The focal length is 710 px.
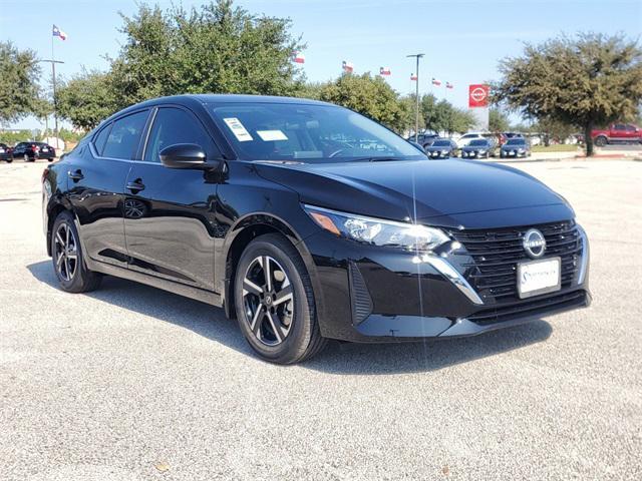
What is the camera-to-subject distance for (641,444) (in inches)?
119

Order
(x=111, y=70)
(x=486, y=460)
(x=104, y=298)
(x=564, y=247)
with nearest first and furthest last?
(x=486, y=460) < (x=564, y=247) < (x=104, y=298) < (x=111, y=70)

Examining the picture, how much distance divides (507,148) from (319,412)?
45223mm

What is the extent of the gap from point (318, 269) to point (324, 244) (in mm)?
140

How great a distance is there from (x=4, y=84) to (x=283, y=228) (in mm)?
52602

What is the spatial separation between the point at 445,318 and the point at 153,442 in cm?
155

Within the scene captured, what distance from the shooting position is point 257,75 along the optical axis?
3131 cm

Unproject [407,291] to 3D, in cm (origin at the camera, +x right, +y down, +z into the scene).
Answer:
(44, 26, 363)

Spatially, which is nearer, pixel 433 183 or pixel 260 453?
pixel 260 453

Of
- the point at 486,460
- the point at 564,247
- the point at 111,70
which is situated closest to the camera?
the point at 486,460

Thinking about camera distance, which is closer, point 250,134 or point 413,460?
point 413,460

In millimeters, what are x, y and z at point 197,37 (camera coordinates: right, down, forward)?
(-5487, -8996, 31578)

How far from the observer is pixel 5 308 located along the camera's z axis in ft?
18.8

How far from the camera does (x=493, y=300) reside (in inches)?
147

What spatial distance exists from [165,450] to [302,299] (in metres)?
1.16

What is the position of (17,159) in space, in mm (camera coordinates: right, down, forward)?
(-22768, -6059, 53500)

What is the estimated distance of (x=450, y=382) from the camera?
3814 mm

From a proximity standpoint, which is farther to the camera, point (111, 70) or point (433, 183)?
point (111, 70)

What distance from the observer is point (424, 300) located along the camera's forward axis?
3.63 m

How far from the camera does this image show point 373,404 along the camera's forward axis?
354 cm

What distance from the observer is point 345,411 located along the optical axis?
345 cm

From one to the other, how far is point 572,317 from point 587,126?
38.1 m

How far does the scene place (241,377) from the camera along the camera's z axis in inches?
156
